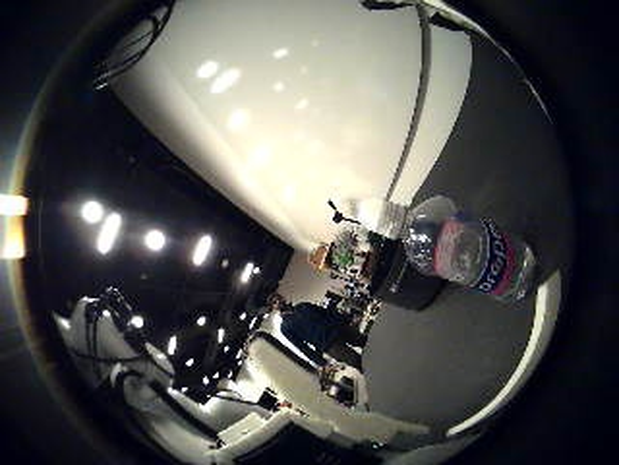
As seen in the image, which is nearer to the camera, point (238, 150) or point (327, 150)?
point (327, 150)

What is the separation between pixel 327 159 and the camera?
817 millimetres

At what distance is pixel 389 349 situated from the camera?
342 mm

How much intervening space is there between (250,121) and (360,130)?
0.625m

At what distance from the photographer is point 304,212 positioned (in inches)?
72.28

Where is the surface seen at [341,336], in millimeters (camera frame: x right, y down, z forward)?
(329, 1086, 1286)

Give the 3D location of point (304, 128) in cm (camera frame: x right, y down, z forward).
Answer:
(-2.1, -50.1, 66.0)

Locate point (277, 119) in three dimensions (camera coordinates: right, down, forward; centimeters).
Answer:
(-16.1, -56.6, 65.1)

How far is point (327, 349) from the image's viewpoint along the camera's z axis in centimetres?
121.1

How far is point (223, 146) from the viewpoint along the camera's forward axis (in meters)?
1.151

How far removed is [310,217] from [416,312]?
1.685 meters

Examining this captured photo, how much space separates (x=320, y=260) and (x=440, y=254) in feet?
8.371

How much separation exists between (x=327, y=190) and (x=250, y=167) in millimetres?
774

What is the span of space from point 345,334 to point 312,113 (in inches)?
70.43

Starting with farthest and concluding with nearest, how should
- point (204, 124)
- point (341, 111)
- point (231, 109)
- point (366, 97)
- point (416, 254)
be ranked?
point (204, 124), point (231, 109), point (341, 111), point (366, 97), point (416, 254)

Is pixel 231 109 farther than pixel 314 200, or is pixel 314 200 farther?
pixel 314 200

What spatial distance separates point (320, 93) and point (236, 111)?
52.7 centimetres

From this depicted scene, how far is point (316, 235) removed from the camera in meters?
2.697

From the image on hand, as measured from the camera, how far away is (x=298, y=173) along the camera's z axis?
108.4 cm

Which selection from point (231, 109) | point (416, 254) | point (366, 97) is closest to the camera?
point (416, 254)

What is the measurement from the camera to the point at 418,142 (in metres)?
0.454

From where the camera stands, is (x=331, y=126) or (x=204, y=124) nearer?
(x=331, y=126)

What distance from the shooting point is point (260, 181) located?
1524 millimetres
